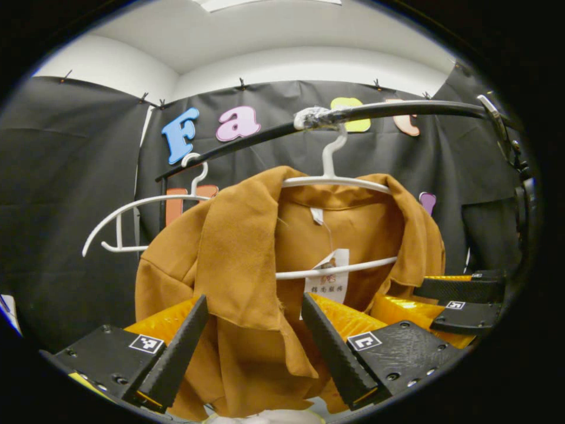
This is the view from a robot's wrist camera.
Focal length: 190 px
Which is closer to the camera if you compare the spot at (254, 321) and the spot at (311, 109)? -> the spot at (254, 321)
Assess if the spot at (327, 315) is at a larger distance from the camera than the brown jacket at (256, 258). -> no
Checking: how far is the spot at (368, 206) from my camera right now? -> 189 millimetres
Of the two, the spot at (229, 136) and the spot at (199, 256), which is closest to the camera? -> the spot at (199, 256)
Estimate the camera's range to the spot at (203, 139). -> 785 millimetres
